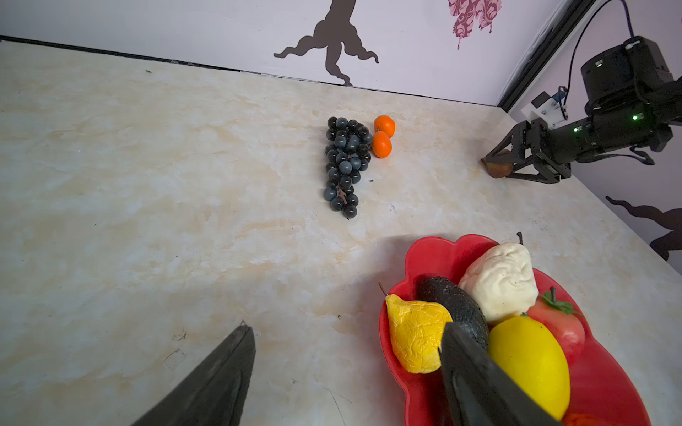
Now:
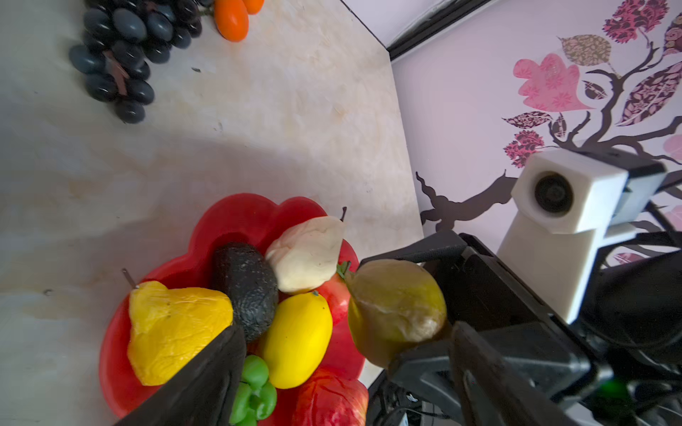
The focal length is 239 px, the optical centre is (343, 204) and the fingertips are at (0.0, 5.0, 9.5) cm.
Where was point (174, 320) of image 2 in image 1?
[415, 314]
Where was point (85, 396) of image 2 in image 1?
[369, 392]
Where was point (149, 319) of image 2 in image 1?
[400, 314]
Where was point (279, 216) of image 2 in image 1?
[458, 252]
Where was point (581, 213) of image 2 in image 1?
out of view
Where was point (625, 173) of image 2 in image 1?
out of view
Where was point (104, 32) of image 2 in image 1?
[336, 176]
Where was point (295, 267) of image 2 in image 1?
[491, 290]
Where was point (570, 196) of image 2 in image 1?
out of view
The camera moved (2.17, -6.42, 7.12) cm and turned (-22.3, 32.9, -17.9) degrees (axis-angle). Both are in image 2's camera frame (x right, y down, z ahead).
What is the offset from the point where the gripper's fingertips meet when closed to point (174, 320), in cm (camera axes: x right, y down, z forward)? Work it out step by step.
Match in image 1: (415, 314)
Lens distortion: small
Without the rotation = (415, 314) rotated by (22.3, -32.9, 17.9) degrees = (253, 209)
Shift in y = 209 − 320 = -111 px
Pixels from centre = 209 − 204 = 5 px
Depth = (focal length × move down − pixels from centre × move ahead) / shift = (239 × (-6.42) − 5 × 7.12) / (-111) = (-1534.38 − 35.6) / (-111) = -1569.98 / (-111) = 14.1 cm
Right of the camera ≈ -10.0 cm
Down from the camera ≈ 6.5 cm
Offset = (right, down, depth) − fingertips = (-10.0, 6.5, 14.1) − (0.0, 5.0, 9.5) = (-10.0, 1.5, 4.6) cm
Between the fingers? no
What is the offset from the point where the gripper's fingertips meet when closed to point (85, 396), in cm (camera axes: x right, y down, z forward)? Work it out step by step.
Match in image 1: (369, 392)
Lens distortion: small
Without the rotation = (369, 392) rotated by (22.3, -32.9, 17.9) degrees = (187, 267)
Shift in y = 267 − 396 = -129 px
Pixels from centre = 267 − 204 = 63 px
Depth = (focal length × move down − pixels from centre × move ahead) / shift = (239 × (-6.42) − 63 × 7.12) / (-129) = (-1534.38 − 448.56) / (-129) = -1982.94 / (-129) = 15.4 cm
Right of the camera ≈ -16.7 cm
Down from the camera ≈ 11.6 cm
Offset = (right, down, depth) − fingertips = (-16.7, 11.6, 15.4) − (0.0, 5.0, 9.5) = (-16.7, 6.6, 5.9) cm
Between the fingers? no
